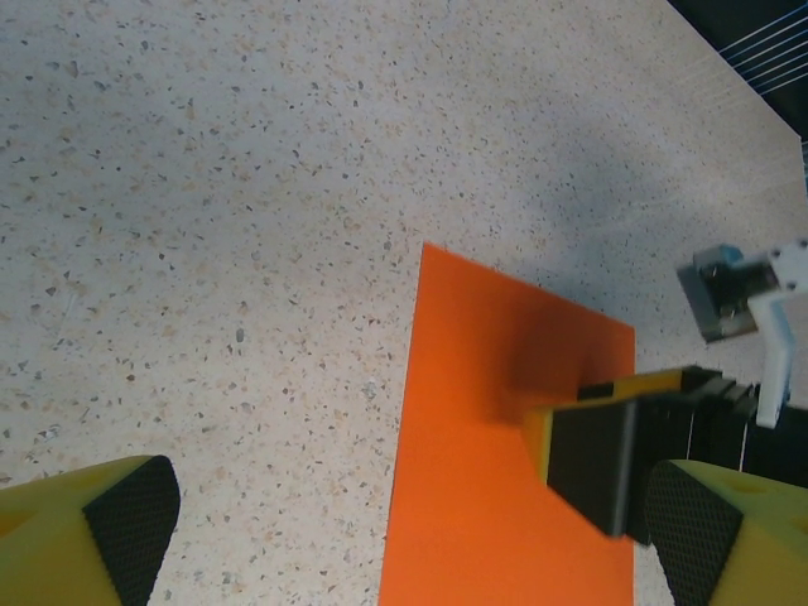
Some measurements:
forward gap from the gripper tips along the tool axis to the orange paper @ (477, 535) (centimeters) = 10.1
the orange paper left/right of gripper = right
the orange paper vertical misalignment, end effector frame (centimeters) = down 14.6
